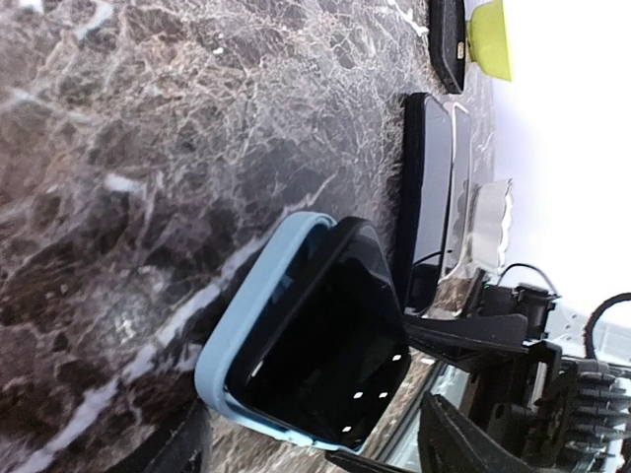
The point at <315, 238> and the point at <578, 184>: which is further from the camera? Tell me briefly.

The point at <578, 184> sits farther back.

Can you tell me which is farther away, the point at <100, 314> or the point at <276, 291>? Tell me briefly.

Farther: the point at <276, 291>

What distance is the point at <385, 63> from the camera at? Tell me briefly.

It's 16.3 cm away.

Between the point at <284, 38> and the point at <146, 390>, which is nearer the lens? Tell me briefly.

That would be the point at <146, 390>.

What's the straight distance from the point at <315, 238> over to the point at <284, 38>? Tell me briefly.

Around 7.0 cm.

